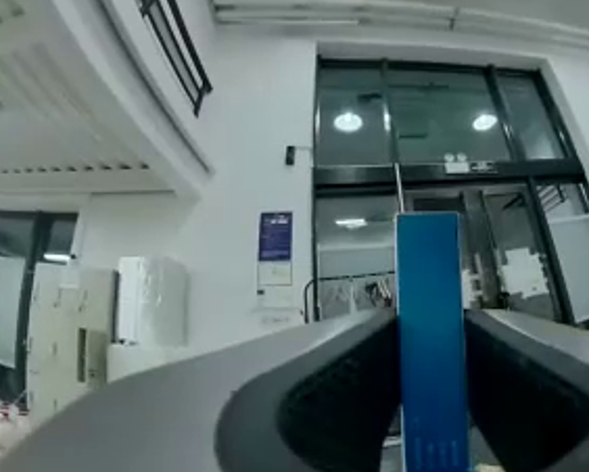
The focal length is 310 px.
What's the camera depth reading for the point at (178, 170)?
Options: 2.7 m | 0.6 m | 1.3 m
2.7 m
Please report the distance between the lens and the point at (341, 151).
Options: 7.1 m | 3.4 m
3.4 m
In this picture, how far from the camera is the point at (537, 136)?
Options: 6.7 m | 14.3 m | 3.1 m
3.1 m
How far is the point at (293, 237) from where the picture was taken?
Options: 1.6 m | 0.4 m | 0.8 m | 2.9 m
2.9 m
